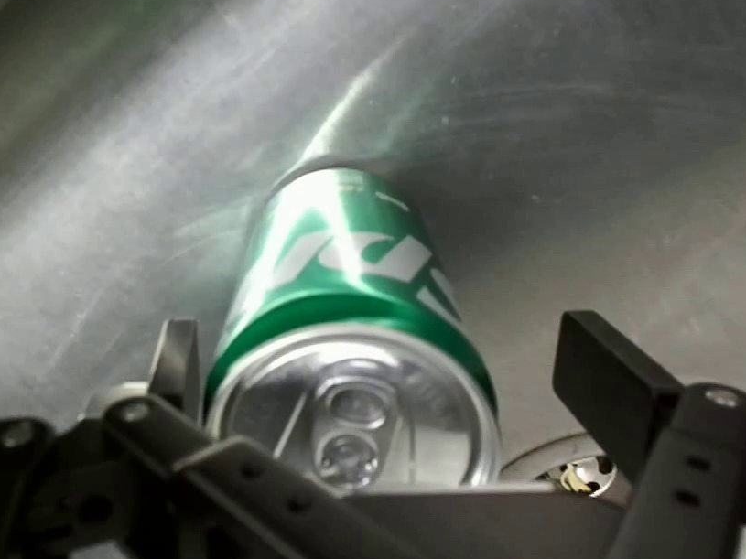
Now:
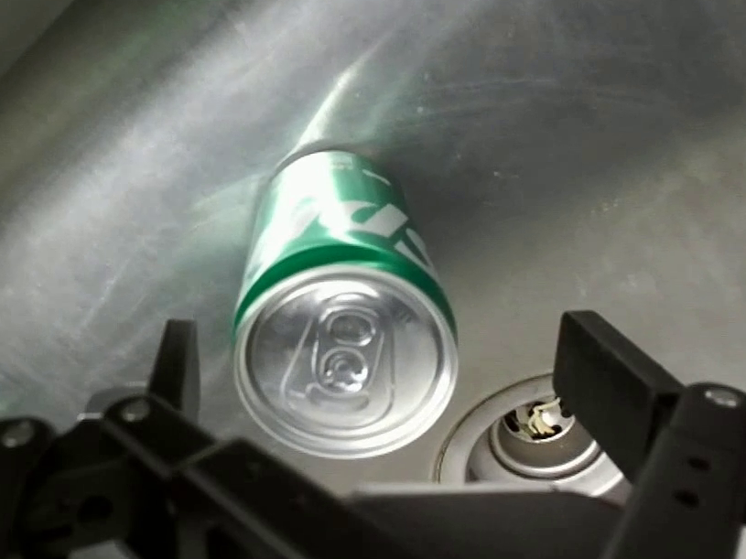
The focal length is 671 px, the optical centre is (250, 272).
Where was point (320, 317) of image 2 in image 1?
[318, 390]
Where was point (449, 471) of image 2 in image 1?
hidden
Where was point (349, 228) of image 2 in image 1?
[358, 270]
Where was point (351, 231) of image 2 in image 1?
[361, 275]
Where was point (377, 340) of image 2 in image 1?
[392, 422]
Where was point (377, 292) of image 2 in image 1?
[394, 358]
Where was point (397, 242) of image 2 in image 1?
[420, 290]
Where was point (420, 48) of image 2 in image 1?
[447, 47]
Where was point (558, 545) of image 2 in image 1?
on the gripper
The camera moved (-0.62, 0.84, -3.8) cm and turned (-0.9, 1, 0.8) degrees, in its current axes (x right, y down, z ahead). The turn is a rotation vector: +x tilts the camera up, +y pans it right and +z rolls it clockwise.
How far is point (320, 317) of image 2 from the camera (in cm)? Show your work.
Match in image 1: (318, 390)
Lens distortion: small
Without the rotation = (318, 390) rotated by (0.9, -1, -0.8) degrees = (308, 378)
Shift in y = 378 - 317 = 61 px
Pixels from centre = 378 - 272 = 106 px
Depth = (focal length * move down - pixels from centre * move ahead) / shift = (671 * 0.84 - 106 * (-3.8)) / 61 = (563.64 - (-402.8)) / 61 = 966.44 / 61 = 15.8 cm
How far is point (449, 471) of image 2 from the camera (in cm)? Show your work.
Match in image 1: hidden, so can't triangulate
Depth: about 29.4 cm
